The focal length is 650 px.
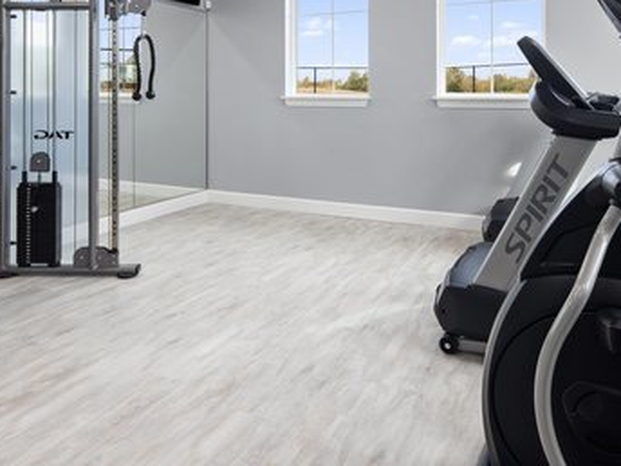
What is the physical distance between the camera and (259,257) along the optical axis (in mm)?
4502

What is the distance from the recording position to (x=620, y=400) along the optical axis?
1460 mm

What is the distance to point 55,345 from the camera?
2798 mm

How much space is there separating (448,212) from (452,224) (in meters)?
0.12

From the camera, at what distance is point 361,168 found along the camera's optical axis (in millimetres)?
6026

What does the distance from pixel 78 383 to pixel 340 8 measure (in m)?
4.61

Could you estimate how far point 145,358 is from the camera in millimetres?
2694

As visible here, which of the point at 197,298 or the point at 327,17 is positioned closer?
the point at 197,298

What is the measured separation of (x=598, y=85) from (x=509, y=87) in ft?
2.27

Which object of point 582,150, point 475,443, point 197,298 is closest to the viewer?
point 475,443

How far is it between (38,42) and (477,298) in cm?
294

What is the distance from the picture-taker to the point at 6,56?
3715mm

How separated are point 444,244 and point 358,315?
1.89 m

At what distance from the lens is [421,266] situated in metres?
4.34

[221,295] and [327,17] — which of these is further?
[327,17]

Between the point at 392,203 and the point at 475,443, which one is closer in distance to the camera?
the point at 475,443

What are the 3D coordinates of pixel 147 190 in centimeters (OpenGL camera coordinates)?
(-149, 39, -577)

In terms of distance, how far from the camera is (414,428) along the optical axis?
7.13ft

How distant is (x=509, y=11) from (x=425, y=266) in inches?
95.2

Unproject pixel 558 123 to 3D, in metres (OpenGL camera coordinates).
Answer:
(0.86, 0.38, -2.28)

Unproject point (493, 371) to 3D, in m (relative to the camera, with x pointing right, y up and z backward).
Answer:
(0.43, -0.33, -1.59)

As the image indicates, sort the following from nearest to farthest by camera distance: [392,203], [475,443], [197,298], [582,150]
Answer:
[475,443], [582,150], [197,298], [392,203]

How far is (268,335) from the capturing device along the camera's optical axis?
3008mm
